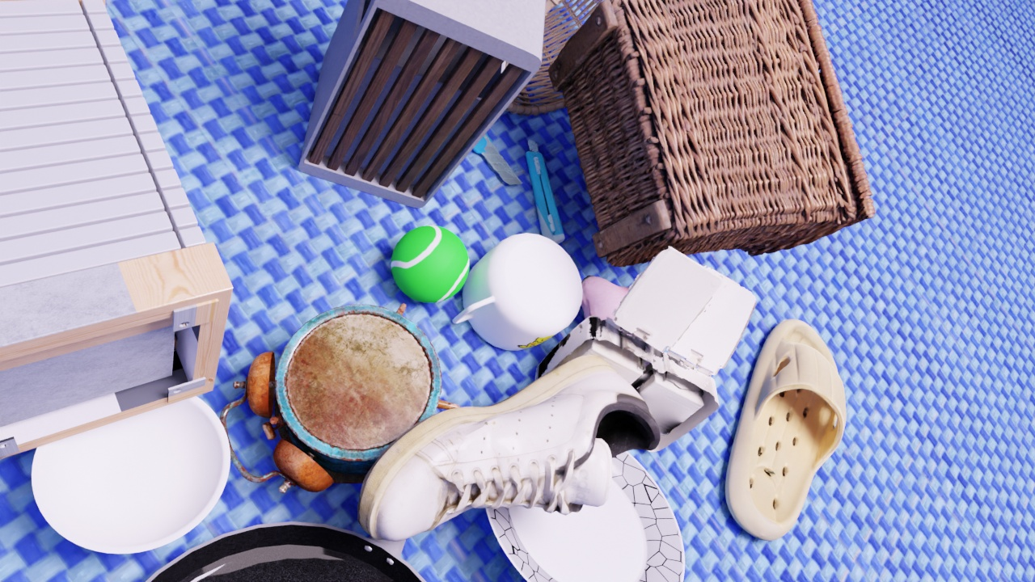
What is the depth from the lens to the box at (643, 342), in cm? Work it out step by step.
Edge pixels: (753, 295), (654, 449)
Physical size across the view ≈ 15.9 cm
Apparent size = √((753 − 654)² + (449 − 295)²) = 183 px
Focal length ≈ 740 px
Depth = focal length × physical size ÷ apparent size = 740 × 15.9 ÷ 183 = 64.3 cm
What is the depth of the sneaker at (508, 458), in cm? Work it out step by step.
Edge pixels: (360, 523), (648, 407)
Physical size across the view ≈ 22.1 cm
Apparent size = √((648 − 360)² + (523 − 407)²) = 310 px
Depth = focal length × physical size ÷ apparent size = 740 × 22.1 ÷ 310 = 52.8 cm
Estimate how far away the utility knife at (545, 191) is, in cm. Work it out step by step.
Edge pixels: (530, 139), (554, 241)
Physical size across the view ≈ 10.4 cm
Apparent size = √((554 − 530)² + (241 − 139)²) = 105 px
Depth = focal length × physical size ÷ apparent size = 740 × 10.4 ÷ 105 = 73.3 cm
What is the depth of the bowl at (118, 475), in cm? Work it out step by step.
Edge pixels: (41, 514), (230, 453)
Physical size across the view ≈ 12.8 cm
Apparent size = √((230 − 41)² + (514 − 453)²) = 199 px
Depth = focal length × physical size ÷ apparent size = 740 × 12.8 ÷ 199 = 47.6 cm
